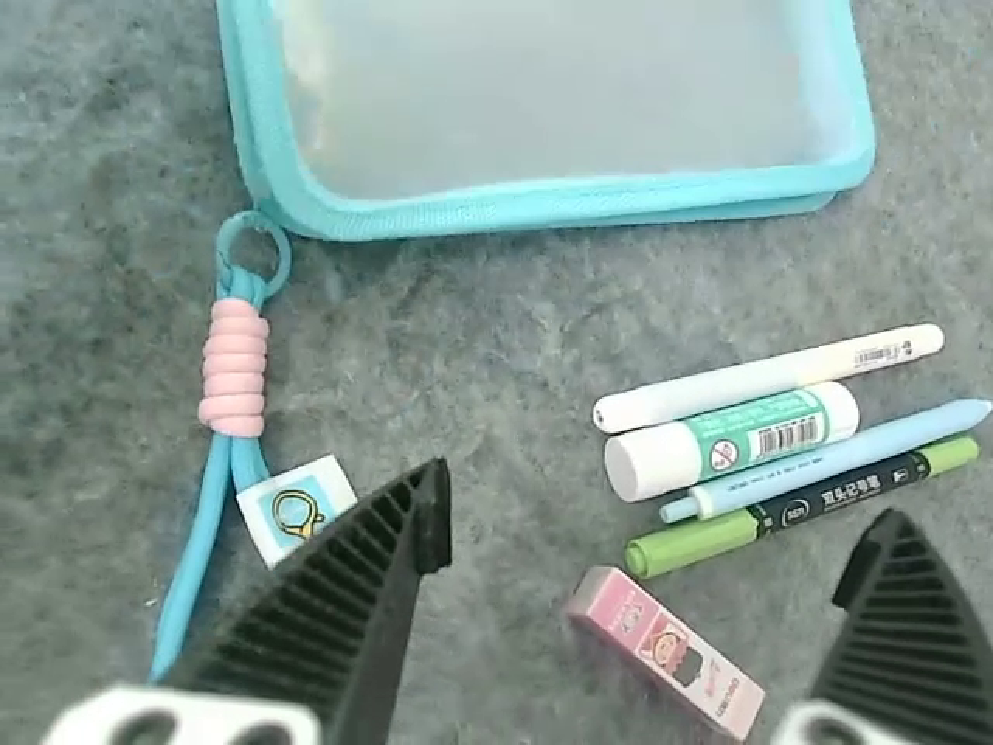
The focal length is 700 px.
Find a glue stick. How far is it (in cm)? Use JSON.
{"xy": [730, 440], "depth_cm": 20.7}
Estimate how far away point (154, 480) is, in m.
0.177
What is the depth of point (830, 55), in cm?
26.5
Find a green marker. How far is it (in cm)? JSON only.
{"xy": [799, 503], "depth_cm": 21.9}
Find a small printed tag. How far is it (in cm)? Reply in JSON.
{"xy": [297, 514], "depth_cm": 18.1}
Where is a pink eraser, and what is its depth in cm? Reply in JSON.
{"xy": [660, 654], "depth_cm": 19.0}
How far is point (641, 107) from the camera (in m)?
0.240
